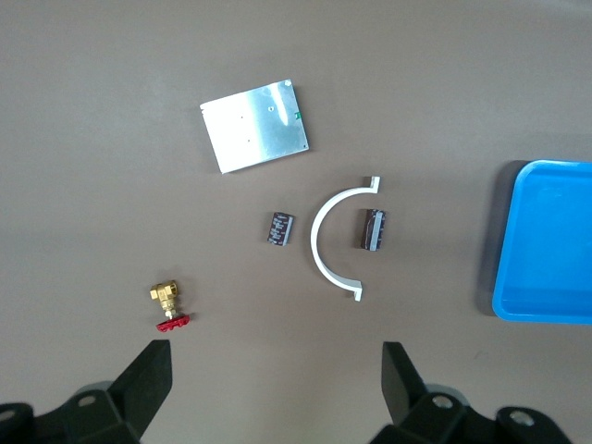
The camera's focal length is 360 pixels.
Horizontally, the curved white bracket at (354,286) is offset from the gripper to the right.
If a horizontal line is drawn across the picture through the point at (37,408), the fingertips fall above it.
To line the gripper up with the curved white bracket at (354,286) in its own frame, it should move 0.098 m right and 0.069 m down.
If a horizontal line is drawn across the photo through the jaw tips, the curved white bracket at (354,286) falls above it.
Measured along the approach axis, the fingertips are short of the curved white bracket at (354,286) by 0.402 m.
